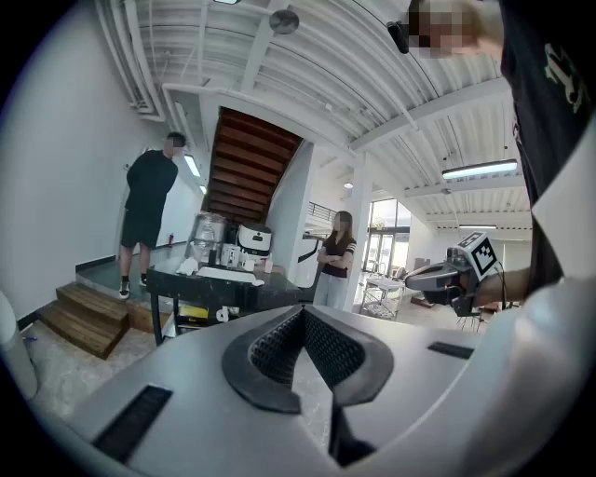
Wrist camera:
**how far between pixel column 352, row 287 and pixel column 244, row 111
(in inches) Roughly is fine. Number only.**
112

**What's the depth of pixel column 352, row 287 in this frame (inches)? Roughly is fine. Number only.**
77

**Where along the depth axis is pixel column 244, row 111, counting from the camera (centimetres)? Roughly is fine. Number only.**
136

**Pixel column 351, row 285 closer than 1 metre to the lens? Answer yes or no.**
No.

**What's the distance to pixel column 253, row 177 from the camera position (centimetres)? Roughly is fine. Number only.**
249

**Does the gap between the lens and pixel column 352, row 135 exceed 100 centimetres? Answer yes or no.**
Yes.

